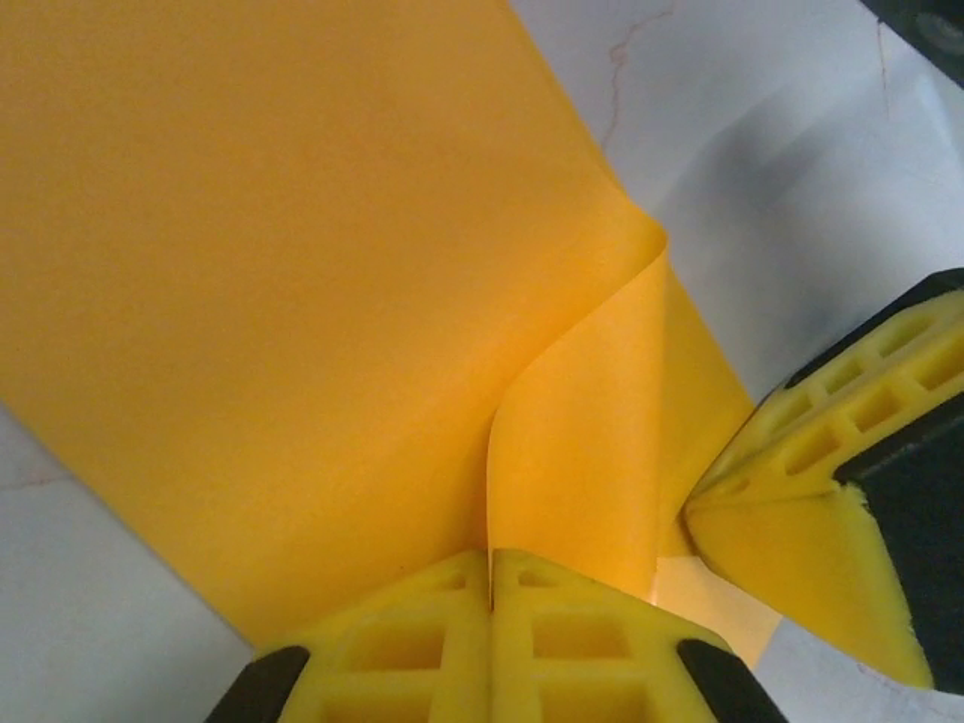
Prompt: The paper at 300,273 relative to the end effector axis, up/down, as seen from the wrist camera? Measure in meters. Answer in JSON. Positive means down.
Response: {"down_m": -0.046}

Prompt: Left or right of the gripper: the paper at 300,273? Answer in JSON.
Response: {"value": "left"}

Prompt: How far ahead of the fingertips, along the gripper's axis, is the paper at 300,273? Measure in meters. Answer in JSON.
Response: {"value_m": 0.014}

